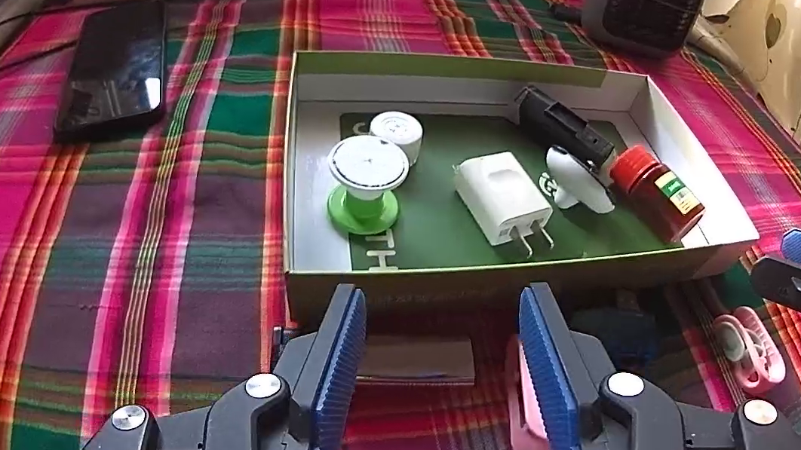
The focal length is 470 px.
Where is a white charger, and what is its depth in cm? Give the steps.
Location: (496, 190)
Edge pixels: (477, 223), (536, 187)
Size in the image = sqrt((536 - 477)**2 + (223 - 187)**2) = 69 px
Actual size ~ 3.5 cm
Depth = focal length * actual size / size in the image = 470 * 3.5 / 69 = 23.8 cm
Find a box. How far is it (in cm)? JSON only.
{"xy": [467, 95], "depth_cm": 28.9}
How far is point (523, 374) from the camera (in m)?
0.158
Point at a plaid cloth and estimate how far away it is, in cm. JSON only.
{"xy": [47, 285], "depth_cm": 15.3}
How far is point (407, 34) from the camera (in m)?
0.359
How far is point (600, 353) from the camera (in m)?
0.088
